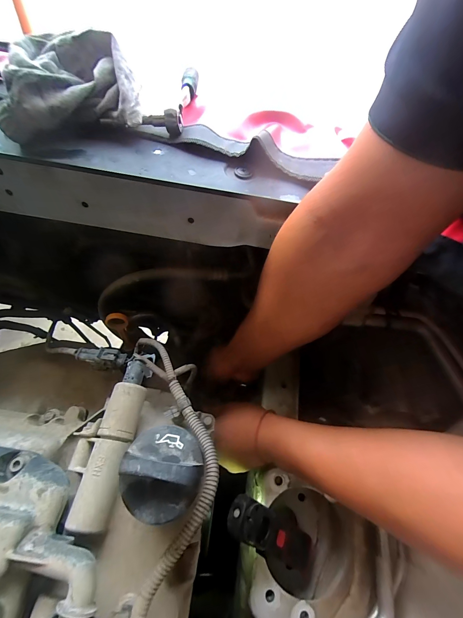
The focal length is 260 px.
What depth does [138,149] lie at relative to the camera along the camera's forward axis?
25.6 cm

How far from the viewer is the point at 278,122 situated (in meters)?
0.305

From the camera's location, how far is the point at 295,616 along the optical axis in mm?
310

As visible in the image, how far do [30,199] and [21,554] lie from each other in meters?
0.315

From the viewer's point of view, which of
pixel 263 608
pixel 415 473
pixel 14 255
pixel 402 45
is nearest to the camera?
pixel 402 45

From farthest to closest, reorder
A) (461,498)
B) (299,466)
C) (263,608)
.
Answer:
1. (263,608)
2. (299,466)
3. (461,498)

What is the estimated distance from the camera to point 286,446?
0.293m

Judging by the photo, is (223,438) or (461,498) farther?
(223,438)

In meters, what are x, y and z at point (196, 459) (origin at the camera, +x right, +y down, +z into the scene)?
(-0.025, 0.105, 0.188)

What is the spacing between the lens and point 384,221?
0.164 metres

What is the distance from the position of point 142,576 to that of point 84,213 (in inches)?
13.12

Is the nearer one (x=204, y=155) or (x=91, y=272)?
(x=204, y=155)

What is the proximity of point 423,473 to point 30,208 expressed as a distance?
17.90 inches

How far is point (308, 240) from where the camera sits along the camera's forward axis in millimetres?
203

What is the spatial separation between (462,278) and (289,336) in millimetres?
158

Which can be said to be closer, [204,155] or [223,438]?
[204,155]

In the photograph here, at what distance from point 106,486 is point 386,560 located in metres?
0.321

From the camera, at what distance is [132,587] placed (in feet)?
0.627

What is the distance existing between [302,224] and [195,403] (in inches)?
14.81

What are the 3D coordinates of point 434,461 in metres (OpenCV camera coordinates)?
(0.153, 0.113, 0.202)

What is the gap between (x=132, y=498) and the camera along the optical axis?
0.571 feet

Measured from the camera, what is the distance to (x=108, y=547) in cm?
19.9

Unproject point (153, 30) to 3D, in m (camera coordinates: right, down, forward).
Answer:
(-0.072, -0.260, 0.232)
